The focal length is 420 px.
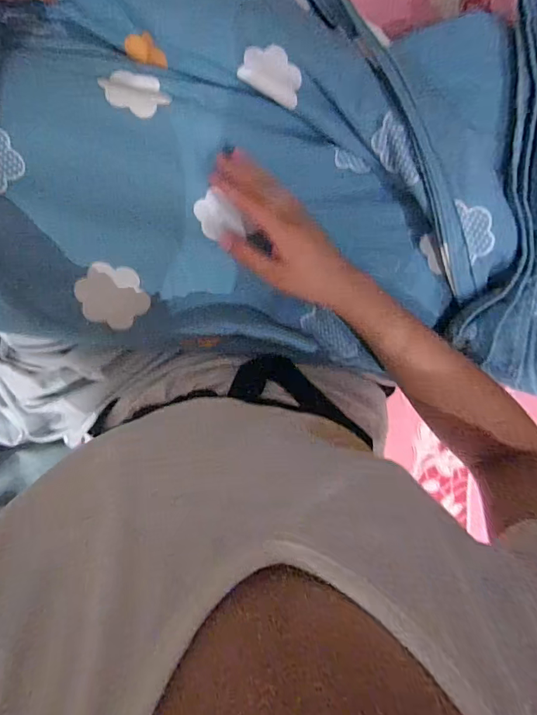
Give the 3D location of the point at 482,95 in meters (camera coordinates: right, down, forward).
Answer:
(0.200, -0.254, 0.388)

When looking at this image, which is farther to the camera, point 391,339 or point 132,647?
point 391,339

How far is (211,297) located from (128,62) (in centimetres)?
25.9

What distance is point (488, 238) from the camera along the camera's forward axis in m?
0.404

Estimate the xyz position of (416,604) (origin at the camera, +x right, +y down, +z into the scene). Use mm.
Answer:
(59, 99, 229)

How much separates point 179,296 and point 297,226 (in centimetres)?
13.3

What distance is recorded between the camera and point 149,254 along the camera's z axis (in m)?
0.383

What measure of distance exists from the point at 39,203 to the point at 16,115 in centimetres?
7.8

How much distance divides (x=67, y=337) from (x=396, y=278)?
0.347 m

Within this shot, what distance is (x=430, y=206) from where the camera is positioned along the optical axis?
397 mm

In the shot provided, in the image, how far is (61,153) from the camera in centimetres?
32.1

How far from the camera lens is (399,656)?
21.5 centimetres

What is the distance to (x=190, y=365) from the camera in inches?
16.60

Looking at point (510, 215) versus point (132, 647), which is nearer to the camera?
point (132, 647)

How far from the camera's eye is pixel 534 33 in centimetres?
37.2

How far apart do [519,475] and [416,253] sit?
0.211m

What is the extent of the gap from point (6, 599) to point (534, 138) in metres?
0.508

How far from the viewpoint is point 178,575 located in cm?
20.8

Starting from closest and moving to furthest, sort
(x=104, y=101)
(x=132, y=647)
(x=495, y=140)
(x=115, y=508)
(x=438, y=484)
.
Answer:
(x=132, y=647), (x=115, y=508), (x=104, y=101), (x=495, y=140), (x=438, y=484)

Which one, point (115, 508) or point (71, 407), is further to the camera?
point (71, 407)

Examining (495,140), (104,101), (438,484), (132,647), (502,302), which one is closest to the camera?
(132,647)

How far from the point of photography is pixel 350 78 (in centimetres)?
36.1

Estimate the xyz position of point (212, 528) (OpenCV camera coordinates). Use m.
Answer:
(-0.031, 0.077, 0.231)
